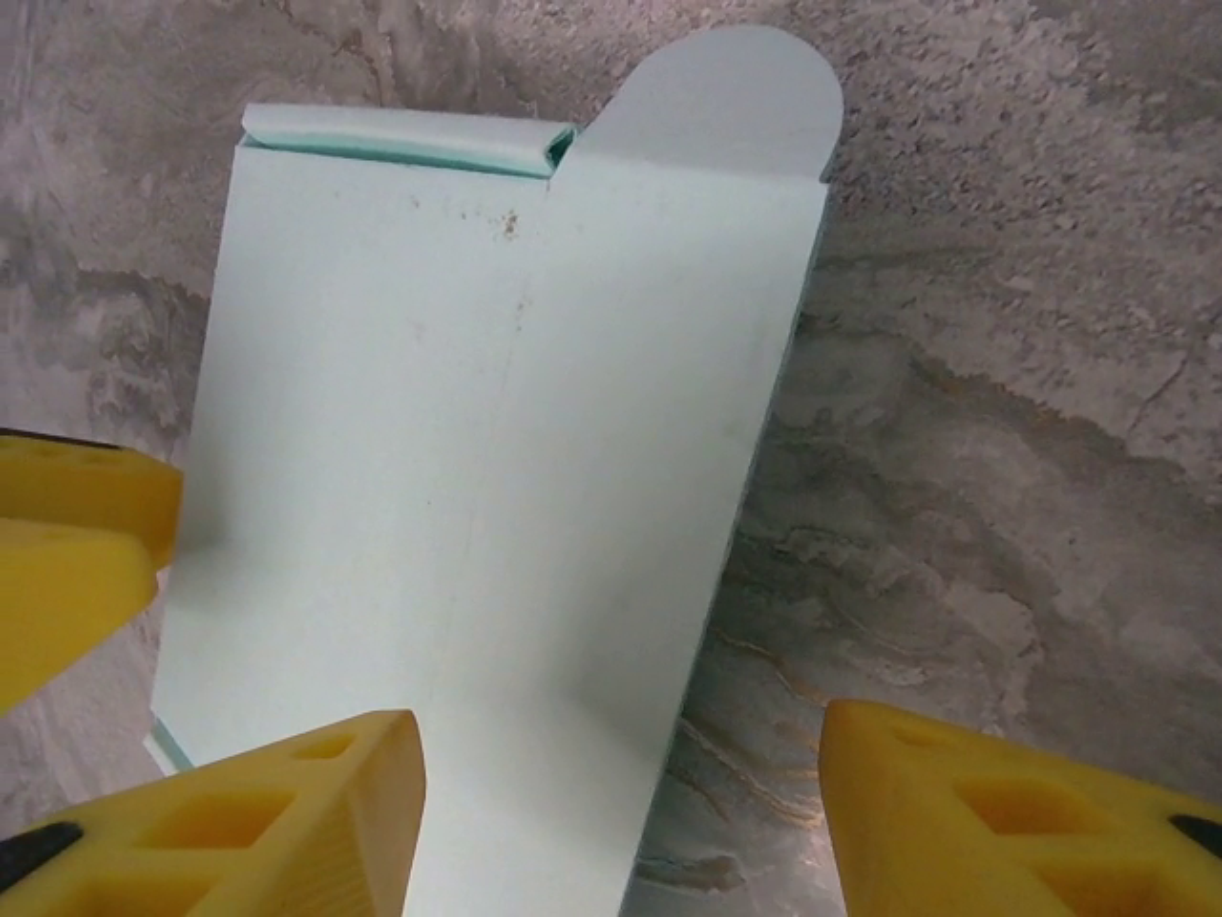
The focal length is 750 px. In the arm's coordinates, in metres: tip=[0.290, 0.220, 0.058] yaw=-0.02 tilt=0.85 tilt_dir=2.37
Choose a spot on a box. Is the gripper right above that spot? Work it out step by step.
Box: pixel (478, 421)
Spot straight below the gripper: (640, 735)
Offset right in the picture ≈ -0.025 m
Offset up in the picture ≈ 0.043 m
Picture right, in the arm's axes = (cos(yaw), sin(yaw)) = (cos(-0.02), sin(-0.02)) = (1.000, -0.020)
Picture up, in the arm's axes = (-sin(yaw), cos(yaw)) = (0.020, 1.000)
Move = offset right * picture right + offset up * picture up = -0.025 * (1.000, -0.020) + 0.043 * (0.020, 1.000) = (-0.024, 0.043) m
Target = tip + move = (0.290, 0.220) + (-0.024, 0.043) = (0.266, 0.263) m
Length of the move = sqrt((-0.024)^2 + 0.043^2) = 0.049 m
Lined up (within 0.02 m)? 0.049 >= 0.02, so no
